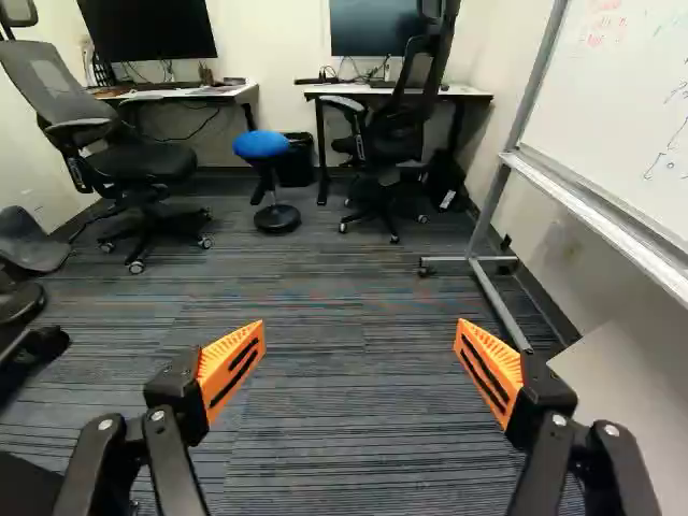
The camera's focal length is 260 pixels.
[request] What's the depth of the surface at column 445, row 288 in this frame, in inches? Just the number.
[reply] 54.3
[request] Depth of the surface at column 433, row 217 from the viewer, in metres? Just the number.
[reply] 1.949
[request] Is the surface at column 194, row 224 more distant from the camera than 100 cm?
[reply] Yep.
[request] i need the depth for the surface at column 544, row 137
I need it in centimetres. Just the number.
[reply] 86.2
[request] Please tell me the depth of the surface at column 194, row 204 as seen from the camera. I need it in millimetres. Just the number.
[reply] 2051
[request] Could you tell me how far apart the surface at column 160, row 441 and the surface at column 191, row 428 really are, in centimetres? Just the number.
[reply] 2.0
